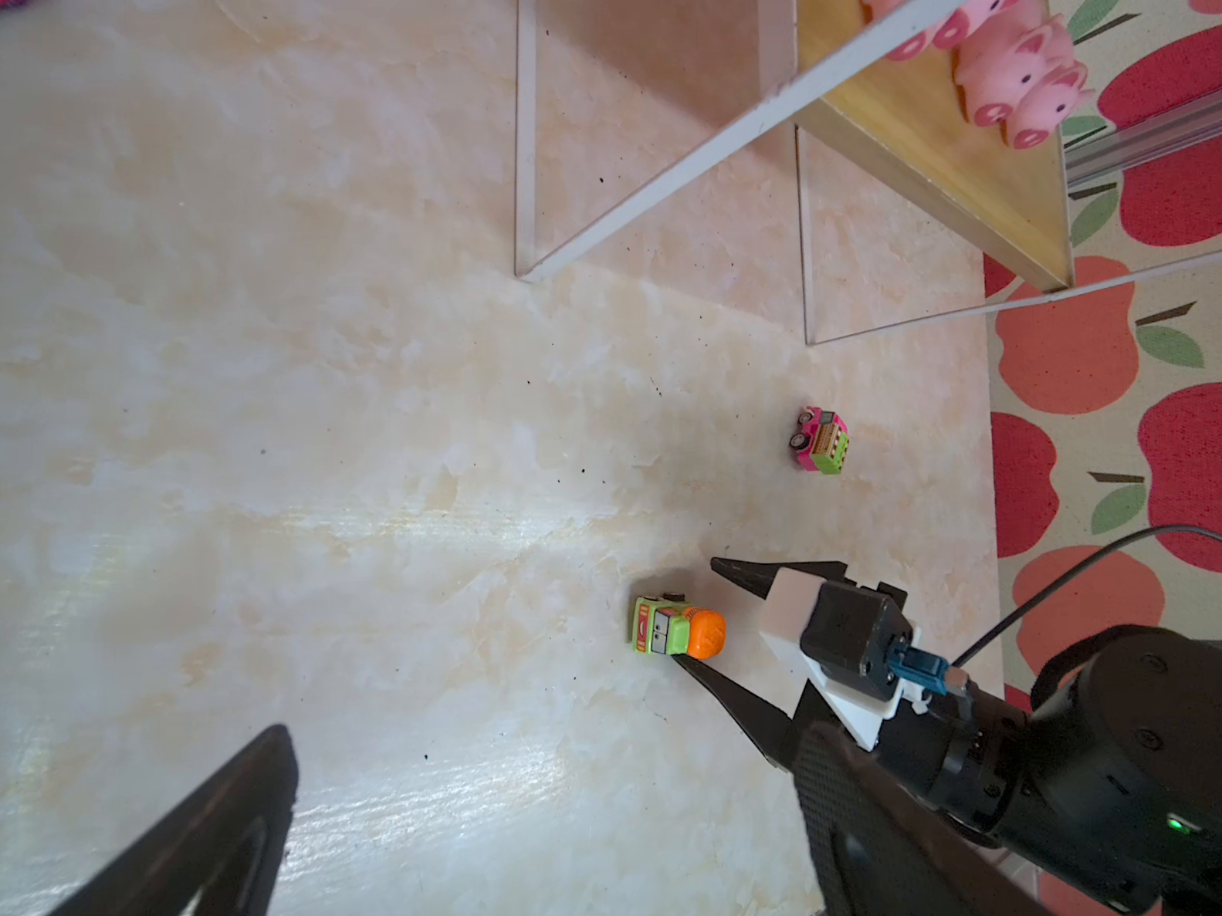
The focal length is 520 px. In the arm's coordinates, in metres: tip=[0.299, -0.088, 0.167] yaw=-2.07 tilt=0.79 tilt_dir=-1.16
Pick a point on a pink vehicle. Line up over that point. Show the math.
Pink vehicle: at (822, 438)
Going straight down, the gripper lands at: (351, 620)
Error right in the image ≈ 0.338 m
Error up in the image ≈ 0.101 m
Image right, in the arm's axes = (cos(yaw), sin(yaw)) = (cos(-2.07), sin(-2.07)) = (-0.479, -0.878)
Image up, in the arm's axes = (-sin(yaw), cos(yaw)) = (0.878, -0.479)
Move = error right × image right + error up × image up = 0.338 × (-0.479, -0.878) + 0.101 × (0.878, -0.479) = (-0.073, -0.345) m
Goal = tip + move = (0.299, -0.088) + (-0.073, -0.345) = (0.226, -0.433) m
Distance to move = √((-0.073)² + (-0.345)²) = 0.353 m
Lined up before the move (within 0.02 m)? 0.353 ≥ 0.02, so no
